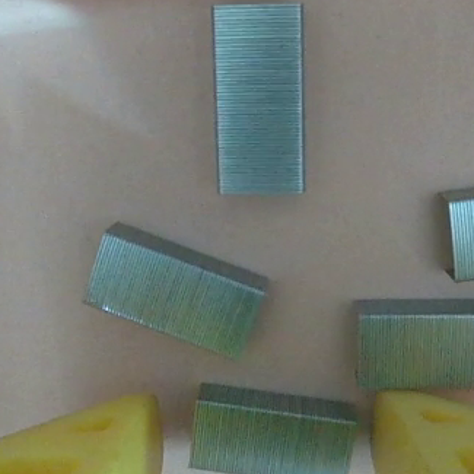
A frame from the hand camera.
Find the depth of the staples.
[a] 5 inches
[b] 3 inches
[b] 3 inches
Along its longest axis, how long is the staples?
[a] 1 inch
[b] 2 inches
[a] 1 inch
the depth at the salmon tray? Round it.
4 inches
